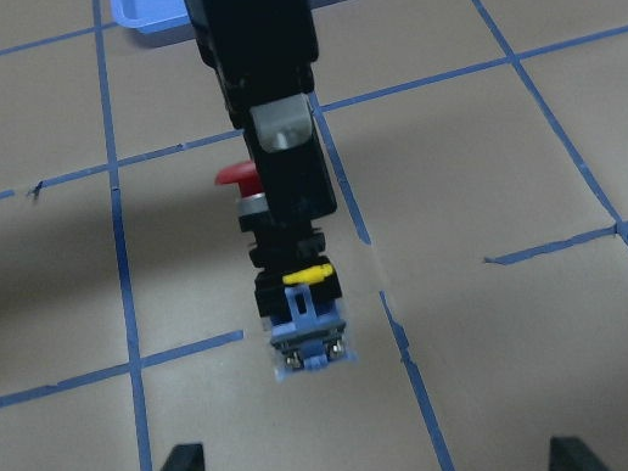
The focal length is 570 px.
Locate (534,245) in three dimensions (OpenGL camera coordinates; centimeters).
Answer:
(21.1, -0.9, -53.5)

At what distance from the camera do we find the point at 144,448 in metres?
0.480

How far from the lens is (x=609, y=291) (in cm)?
50.3

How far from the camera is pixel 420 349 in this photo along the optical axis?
496mm

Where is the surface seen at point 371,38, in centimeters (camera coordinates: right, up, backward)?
(7.1, 24.3, -70.2)

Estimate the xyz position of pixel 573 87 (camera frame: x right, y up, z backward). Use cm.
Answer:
(29.1, 16.6, -62.8)

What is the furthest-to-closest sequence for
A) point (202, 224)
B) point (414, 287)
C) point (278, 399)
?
1. point (202, 224)
2. point (414, 287)
3. point (278, 399)

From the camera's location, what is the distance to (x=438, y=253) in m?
0.542

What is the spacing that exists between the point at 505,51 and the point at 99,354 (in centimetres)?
55.4

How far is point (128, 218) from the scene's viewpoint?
60.3cm

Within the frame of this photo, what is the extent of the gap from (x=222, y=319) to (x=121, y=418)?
0.121m

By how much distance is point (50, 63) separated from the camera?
742 mm

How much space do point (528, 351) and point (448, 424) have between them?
0.097m

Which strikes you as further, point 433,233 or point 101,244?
point 101,244

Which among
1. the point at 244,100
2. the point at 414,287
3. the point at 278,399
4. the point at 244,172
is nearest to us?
the point at 244,100

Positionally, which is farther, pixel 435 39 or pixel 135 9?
pixel 135 9

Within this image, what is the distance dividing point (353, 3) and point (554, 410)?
0.546m

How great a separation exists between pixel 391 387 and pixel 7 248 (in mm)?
421

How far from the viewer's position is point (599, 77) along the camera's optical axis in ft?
2.070

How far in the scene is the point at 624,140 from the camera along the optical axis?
584mm

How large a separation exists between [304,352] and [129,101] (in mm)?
471

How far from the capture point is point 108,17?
776 millimetres

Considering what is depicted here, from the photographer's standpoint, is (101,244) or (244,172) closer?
(244,172)
